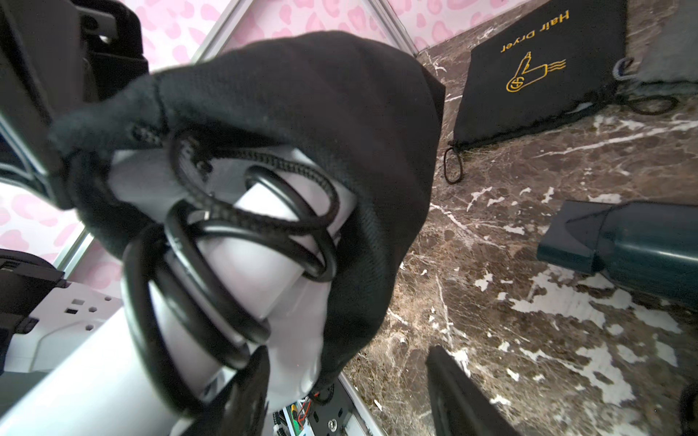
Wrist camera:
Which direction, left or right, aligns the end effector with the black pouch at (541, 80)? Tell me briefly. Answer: My answer: right.
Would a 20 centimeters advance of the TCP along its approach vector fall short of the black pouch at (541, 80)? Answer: Yes.
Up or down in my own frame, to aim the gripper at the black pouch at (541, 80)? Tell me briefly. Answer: The gripper should go up.
